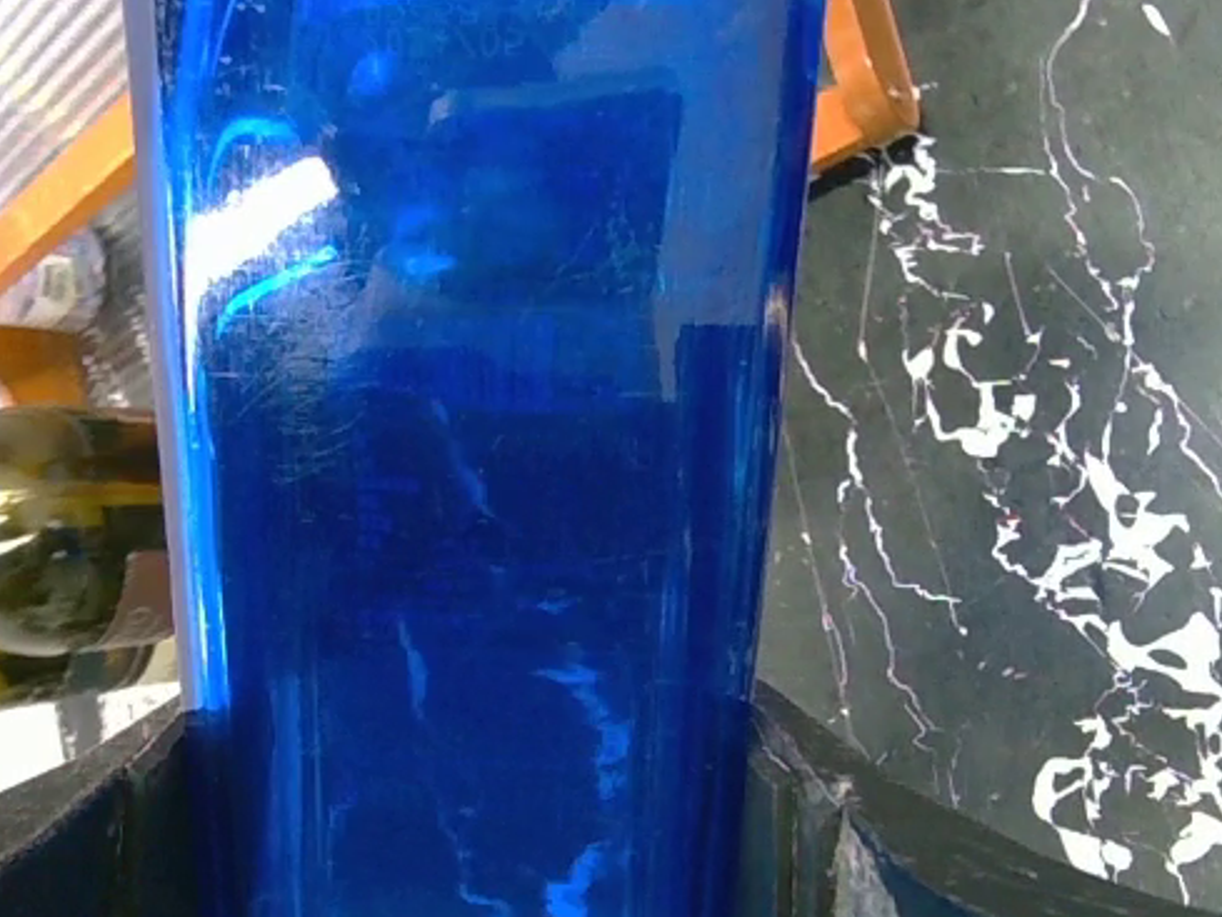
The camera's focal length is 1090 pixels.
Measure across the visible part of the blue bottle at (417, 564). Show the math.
Physical span ≈ 5.8 cm
Edge pixels: (181, 564), (760, 564)
Span in pixels = 760 − 181 = 579 px
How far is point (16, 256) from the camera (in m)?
0.356
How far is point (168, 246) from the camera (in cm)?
9.9
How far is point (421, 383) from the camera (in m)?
0.102
